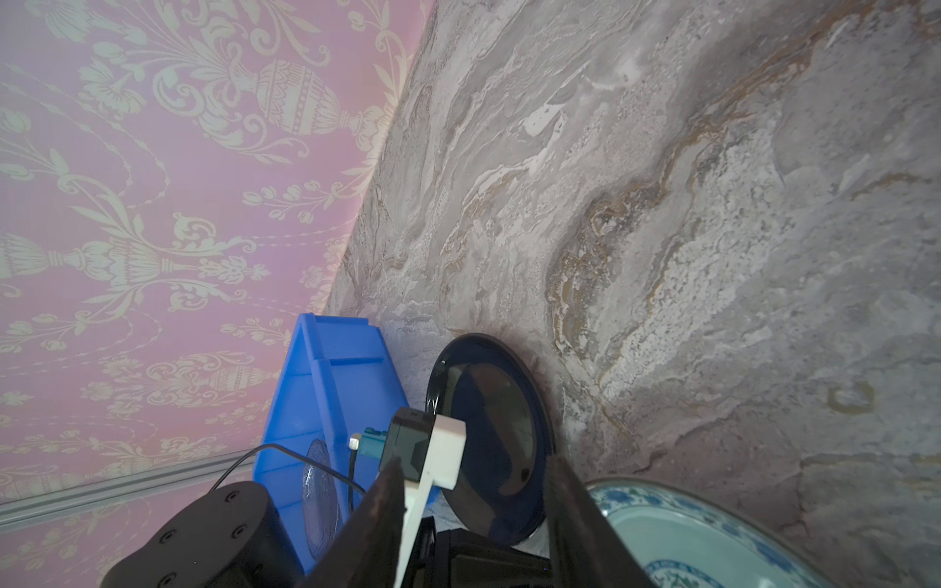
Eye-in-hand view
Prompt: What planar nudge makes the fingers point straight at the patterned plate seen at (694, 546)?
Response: Right by 10.6 centimeters; down by 8.5 centimeters.

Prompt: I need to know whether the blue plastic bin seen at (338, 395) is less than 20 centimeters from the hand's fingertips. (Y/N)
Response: N.

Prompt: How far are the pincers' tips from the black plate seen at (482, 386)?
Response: Around 19.2 centimeters.

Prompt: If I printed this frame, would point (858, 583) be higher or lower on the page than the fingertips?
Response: Lower.

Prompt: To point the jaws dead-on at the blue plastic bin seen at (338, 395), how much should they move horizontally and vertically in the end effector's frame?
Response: Left by 13.6 centimeters; down by 15.1 centimeters.

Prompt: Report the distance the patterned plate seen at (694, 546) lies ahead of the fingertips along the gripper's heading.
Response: Around 2.8 centimeters.

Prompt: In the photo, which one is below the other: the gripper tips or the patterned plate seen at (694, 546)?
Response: The patterned plate seen at (694, 546).

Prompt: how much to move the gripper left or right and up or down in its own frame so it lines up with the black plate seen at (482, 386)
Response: Right by 0.8 centimeters; down by 11.0 centimeters.

